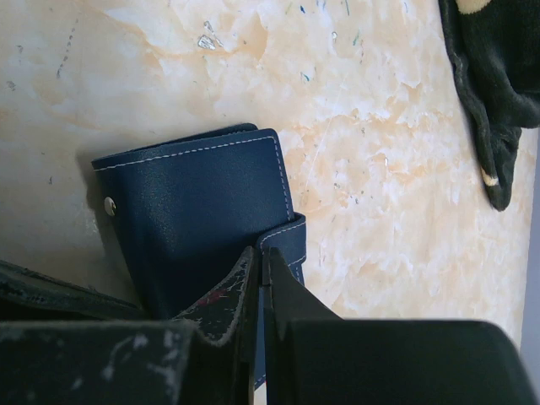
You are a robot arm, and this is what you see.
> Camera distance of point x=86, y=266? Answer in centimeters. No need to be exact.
About 13 centimeters.
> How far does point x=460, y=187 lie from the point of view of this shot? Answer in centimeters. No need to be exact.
I'd estimate 31 centimeters.
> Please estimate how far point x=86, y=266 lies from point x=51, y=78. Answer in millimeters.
I get 63 millimeters.
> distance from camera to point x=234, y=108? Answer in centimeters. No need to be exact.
About 16 centimeters.
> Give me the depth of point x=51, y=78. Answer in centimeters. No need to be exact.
Somewhere near 12 centimeters.
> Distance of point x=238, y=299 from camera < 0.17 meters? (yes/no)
Yes.
